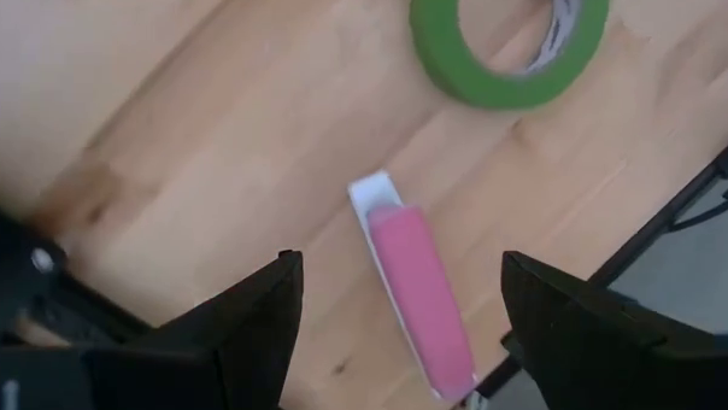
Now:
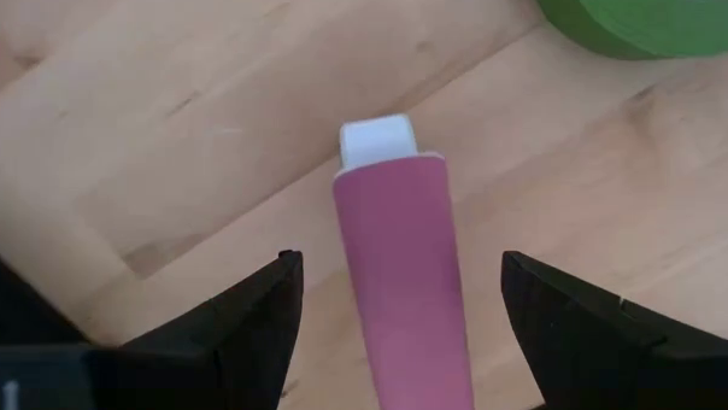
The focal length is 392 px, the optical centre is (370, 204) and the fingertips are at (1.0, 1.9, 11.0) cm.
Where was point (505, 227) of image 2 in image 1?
[461, 219]
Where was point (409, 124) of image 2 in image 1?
[388, 176]
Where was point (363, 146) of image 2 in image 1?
[365, 195]
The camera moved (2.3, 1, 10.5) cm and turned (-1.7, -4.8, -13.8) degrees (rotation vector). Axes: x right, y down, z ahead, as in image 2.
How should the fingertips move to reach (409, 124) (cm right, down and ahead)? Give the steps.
Match in image 1: (388, 176)
Lens distortion: small
Without the rotation = (388, 176) rotated by (1.7, 4.8, 13.8) degrees = (429, 173)
Shift in y = 173 − 124 = 49 px
Pixels from centre = 173 − 204 = -31 px
Depth = (focal length × move down − pixels from centre × move ahead) / shift = (392 × 1 − (-31) × 10.5) / 49 = (392 − (-325.5)) / 49 = 717.5 / 49 = 14.6 cm
Right of the camera = (x − centre x) × depth / focal length = (409 − 370) × 14.6 / 392 = 1.5 cm
Down from the camera = (y − centre y) × depth / focal length = (124 − 204) × 14.6 / 392 = -3.0 cm
Offset = (right, down, depth) − fingertips = (1.5, -3.0, 14.6) − (1.0, 1.9, 11.0) = (0.5, -4.9, 3.6) cm
Between the fingers? no
